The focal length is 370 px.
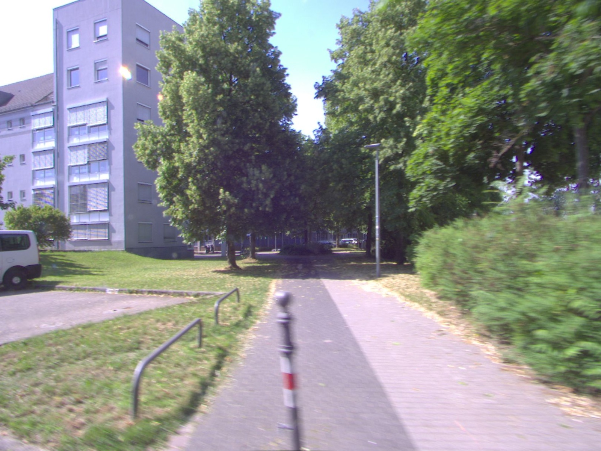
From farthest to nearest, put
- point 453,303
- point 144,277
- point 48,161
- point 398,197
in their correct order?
point 48,161 > point 398,197 > point 144,277 > point 453,303

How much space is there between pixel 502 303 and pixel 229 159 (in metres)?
12.4

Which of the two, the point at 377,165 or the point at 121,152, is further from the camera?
the point at 121,152

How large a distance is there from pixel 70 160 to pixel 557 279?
34.2 m

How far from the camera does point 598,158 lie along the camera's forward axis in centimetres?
1464

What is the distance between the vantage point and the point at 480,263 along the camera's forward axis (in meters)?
5.91

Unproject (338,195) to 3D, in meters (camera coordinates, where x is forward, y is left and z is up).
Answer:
(15.49, -1.58, 1.20)

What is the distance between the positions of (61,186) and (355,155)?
1040 inches

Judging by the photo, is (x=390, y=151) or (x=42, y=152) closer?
(x=390, y=151)

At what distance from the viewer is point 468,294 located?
5831 mm

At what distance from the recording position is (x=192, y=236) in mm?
16271

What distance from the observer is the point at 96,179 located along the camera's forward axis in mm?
28869

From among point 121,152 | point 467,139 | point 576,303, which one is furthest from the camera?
point 121,152

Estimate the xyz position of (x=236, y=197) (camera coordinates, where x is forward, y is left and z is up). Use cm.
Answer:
(1479, 261, 106)

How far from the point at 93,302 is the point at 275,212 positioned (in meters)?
8.46

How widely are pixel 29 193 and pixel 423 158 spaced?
34.3 metres

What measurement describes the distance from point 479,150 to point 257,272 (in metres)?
9.69

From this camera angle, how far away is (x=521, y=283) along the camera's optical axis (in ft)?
16.4

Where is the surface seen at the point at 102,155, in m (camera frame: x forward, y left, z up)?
(29.07, 15.88, 5.42)

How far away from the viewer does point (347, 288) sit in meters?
10.7

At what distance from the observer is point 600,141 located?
10.6m

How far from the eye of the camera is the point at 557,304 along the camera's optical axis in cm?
378

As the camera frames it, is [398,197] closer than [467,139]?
No
